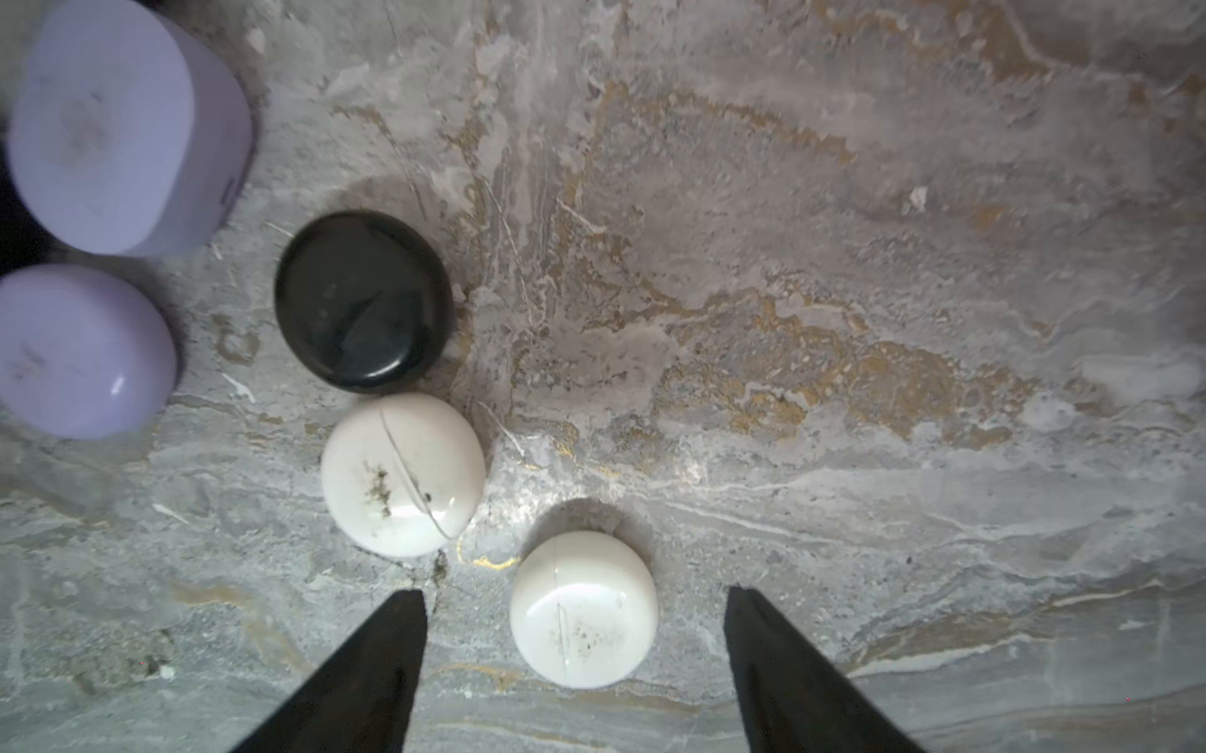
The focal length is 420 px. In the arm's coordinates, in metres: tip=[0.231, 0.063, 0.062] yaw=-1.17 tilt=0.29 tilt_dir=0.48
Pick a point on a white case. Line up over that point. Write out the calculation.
White case: pixel (581, 610)
Going straight down, the gripper lands at: (586, 501)
Offset right in the picture ~ -0.001 m
Offset up in the picture ~ -0.026 m
Picture right, in the arm's axes = (cos(yaw), sin(yaw)) = (cos(-1.17), sin(-1.17)) = (0.390, -0.921)
Picture up, in the arm's axes = (-sin(yaw), cos(yaw)) = (0.921, 0.390)
Move = offset right * picture right + offset up * picture up = -0.001 * (0.390, -0.921) + (-0.026) * (0.921, 0.390) = (-0.024, -0.009) m
New position = tip + move = (0.231, 0.063) + (-0.024, -0.009) = (0.207, 0.054) m
Length of the move = sqrt((-0.024)**2 + (-0.009)**2) = 0.026 m
Lined up before moving (within 0.02 m)? 0.026 >= 0.02, so no
